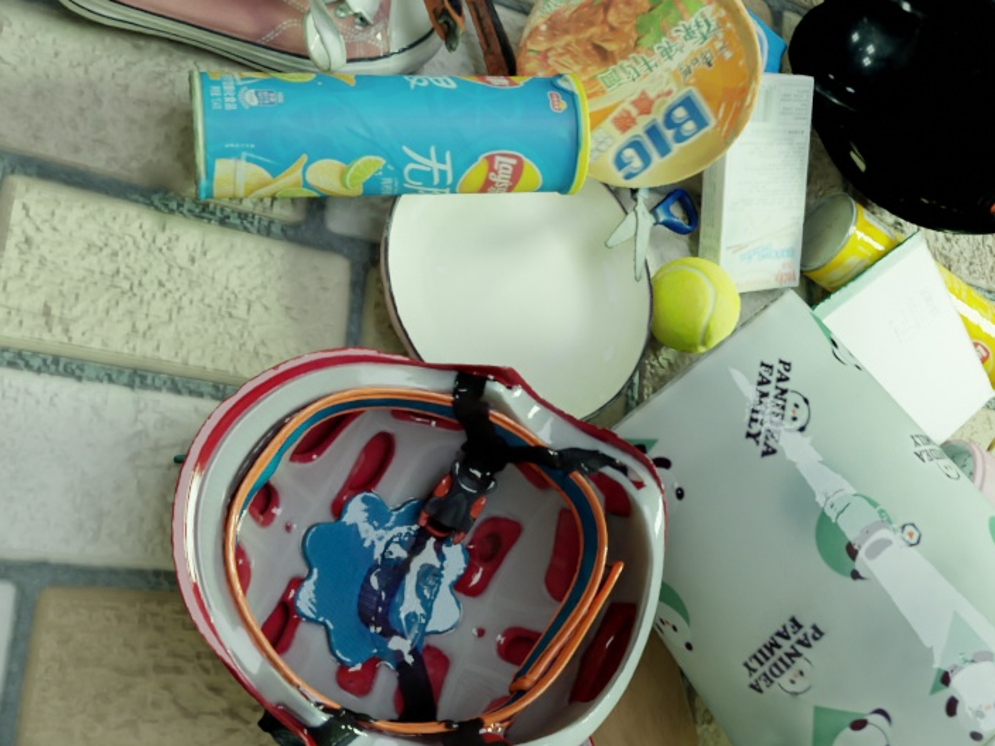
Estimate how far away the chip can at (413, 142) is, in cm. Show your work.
Edges: (196, 135), (588, 135)
Physical size across the line of sight ~ 21.9 cm
Size in the image = 588 - 196 = 392 px
Focal length ~ 1300 px
Distance from the camera = focal length * physical size / size in the image = 1300 * 21.9 / 392 = 72.6 cm
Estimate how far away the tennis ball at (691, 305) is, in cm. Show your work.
Edges: (696, 256), (696, 353)
Physical size across the line of sight ~ 6.6 cm
Size in the image = 353 - 256 = 97 px
Distance from the camera = focal length * physical size / size in the image = 1300 * 6.6 / 97 = 88.5 cm
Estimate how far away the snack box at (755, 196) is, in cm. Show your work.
Edges: (764, 73), (745, 292)
Physical size across the line of sight ~ 15.9 cm
Size in the image = sqrt((764 - 745)**2 + (292 - 73)**2) = 220 px
Distance from the camera = focal length * physical size / size in the image = 1300 * 15.9 / 220 = 94.0 cm
